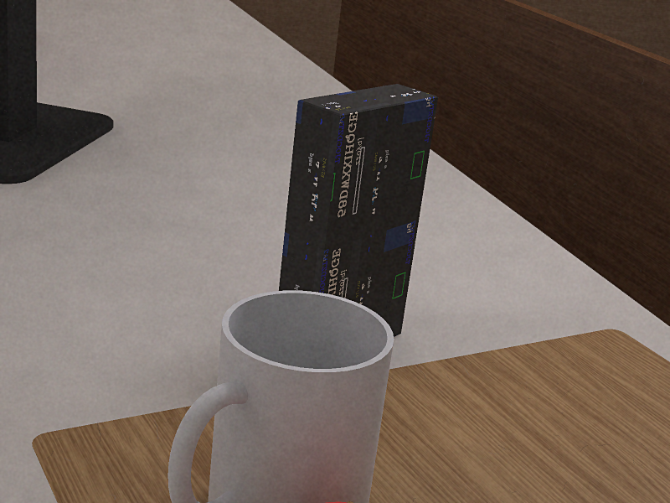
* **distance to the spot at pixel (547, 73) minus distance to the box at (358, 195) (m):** 0.705
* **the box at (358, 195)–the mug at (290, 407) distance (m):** 0.201
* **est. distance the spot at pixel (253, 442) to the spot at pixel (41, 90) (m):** 0.820
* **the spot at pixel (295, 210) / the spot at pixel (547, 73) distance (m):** 0.792
